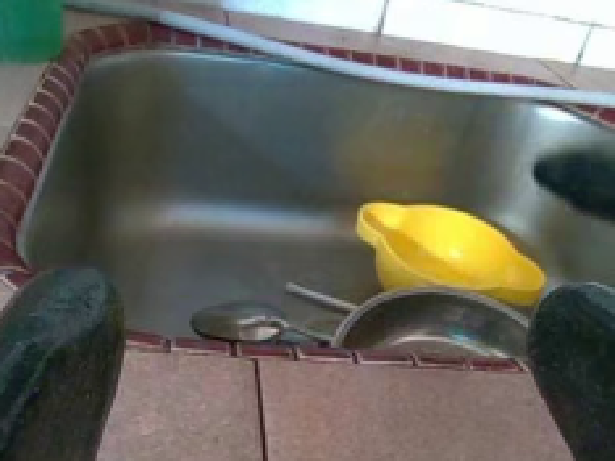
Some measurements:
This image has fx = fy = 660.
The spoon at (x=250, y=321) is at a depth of forty-five centimetres.
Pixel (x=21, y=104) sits thirty-two centimetres from the camera.
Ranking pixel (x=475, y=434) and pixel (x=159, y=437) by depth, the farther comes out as pixel (x=475, y=434).
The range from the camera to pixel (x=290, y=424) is eighteen centimetres.
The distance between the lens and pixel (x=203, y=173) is fifty centimetres.
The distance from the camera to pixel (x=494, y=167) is fifty-four centimetres.
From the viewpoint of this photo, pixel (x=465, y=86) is forty-nine centimetres away.
